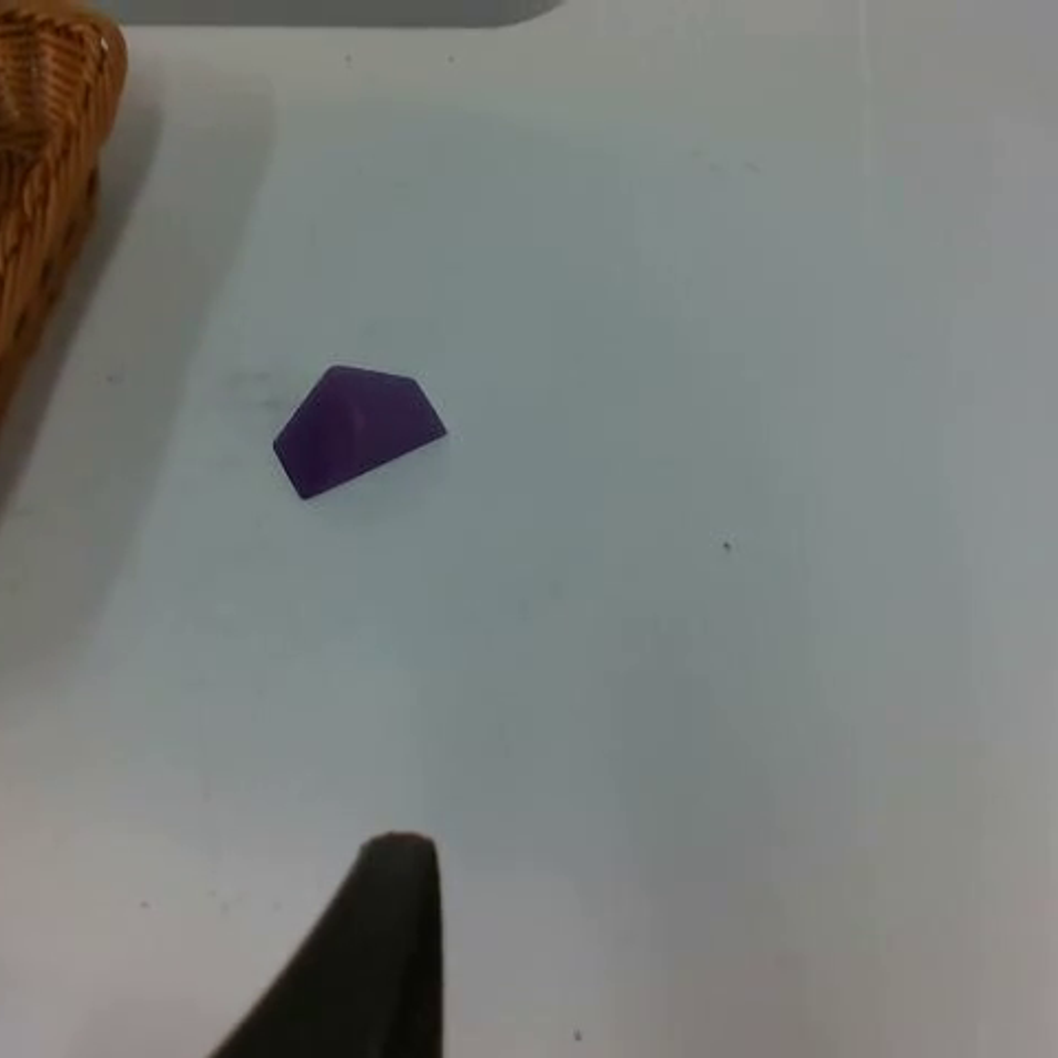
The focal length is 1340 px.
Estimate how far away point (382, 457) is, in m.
0.486
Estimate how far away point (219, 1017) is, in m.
0.400
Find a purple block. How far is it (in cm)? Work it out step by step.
Pixel: (358, 419)
Edges: (276, 454), (420, 386)
Size in the image = sqrt((420 - 276)**2 + (454 - 386)**2) = 159 px
Physical size ~ 5.8 cm
Depth = focal length * physical size / size in the image = 1340 * 5.8 / 159 = 48.9 cm
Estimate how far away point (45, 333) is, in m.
0.525
